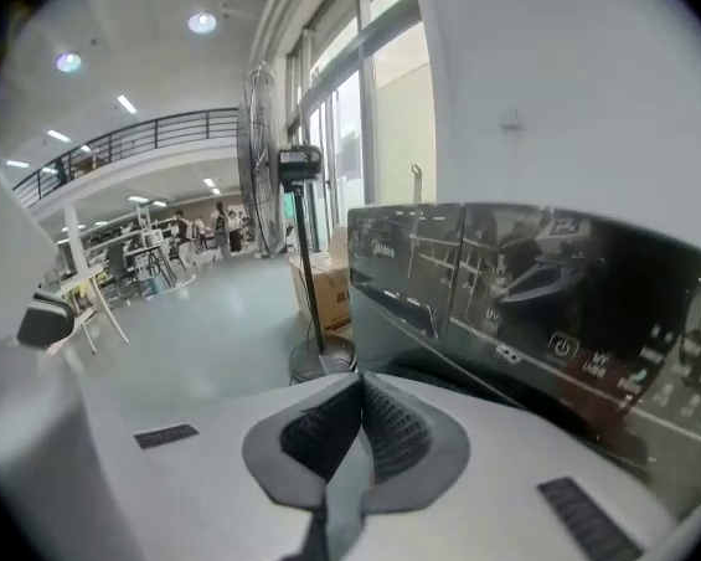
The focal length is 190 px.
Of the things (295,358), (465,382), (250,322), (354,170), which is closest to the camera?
(465,382)

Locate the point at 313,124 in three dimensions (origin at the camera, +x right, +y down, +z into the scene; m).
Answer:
(-0.634, -2.501, 2.501)

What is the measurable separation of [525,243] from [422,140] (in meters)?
1.509

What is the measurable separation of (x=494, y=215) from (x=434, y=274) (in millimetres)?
72

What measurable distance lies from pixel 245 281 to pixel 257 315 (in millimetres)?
1242

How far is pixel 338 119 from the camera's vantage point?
1.956m

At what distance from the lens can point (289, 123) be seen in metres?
3.027

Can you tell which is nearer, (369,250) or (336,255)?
(369,250)

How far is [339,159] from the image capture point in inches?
83.58

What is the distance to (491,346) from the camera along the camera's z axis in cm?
12.1

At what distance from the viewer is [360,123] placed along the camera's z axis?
5.216 ft

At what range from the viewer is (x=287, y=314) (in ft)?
5.560

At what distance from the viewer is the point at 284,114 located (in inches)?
122.35

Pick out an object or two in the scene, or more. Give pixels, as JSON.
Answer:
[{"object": "control panel", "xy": [545, 314]}]

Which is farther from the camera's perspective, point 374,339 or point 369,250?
point 374,339

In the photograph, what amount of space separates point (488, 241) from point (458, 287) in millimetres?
45

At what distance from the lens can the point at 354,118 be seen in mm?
1709

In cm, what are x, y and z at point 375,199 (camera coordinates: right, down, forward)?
(24.4, -82.3, 179.5)
